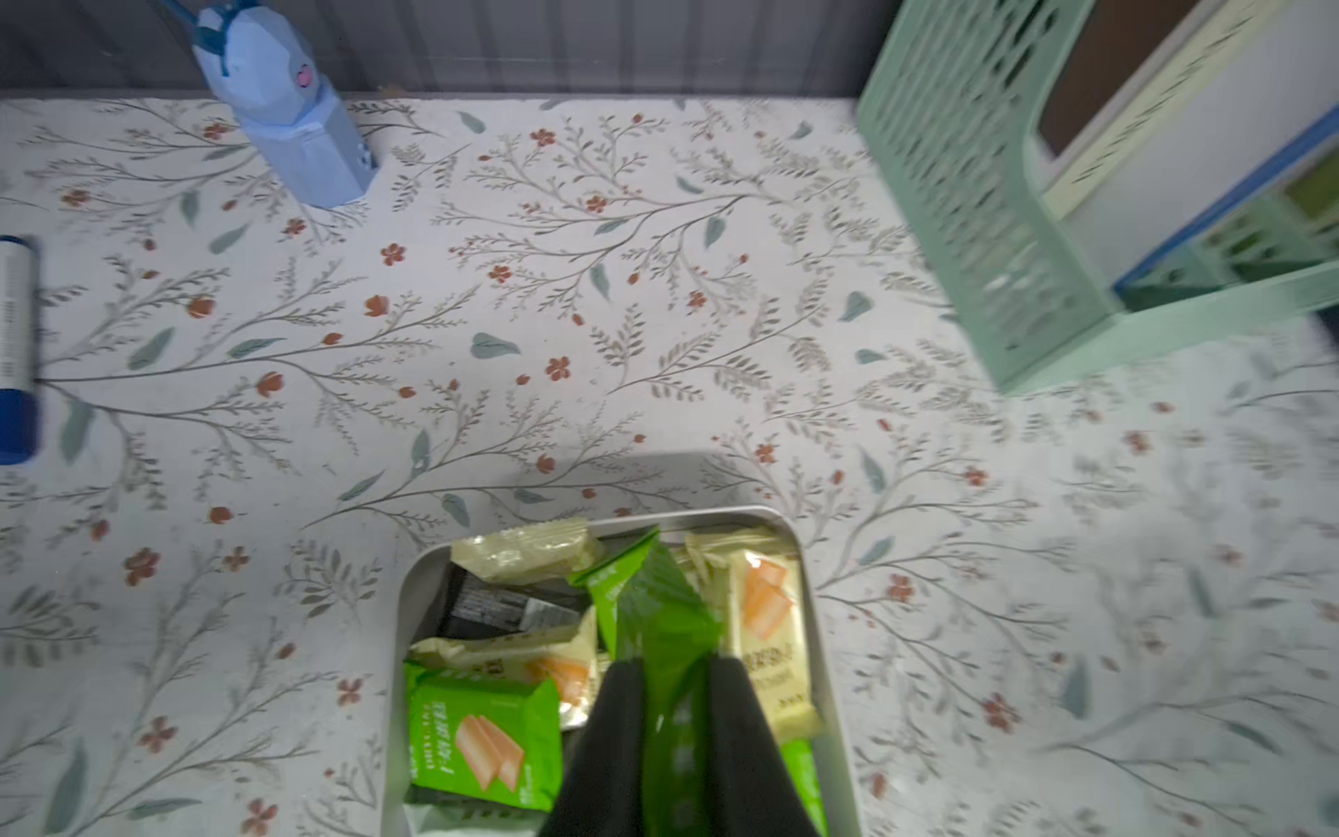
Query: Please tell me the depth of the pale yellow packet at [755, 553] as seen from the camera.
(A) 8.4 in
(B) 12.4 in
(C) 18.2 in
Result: A
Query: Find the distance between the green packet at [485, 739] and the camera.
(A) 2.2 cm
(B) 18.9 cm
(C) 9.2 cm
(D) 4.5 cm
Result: B
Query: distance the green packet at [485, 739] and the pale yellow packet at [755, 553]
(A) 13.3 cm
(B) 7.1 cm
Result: A
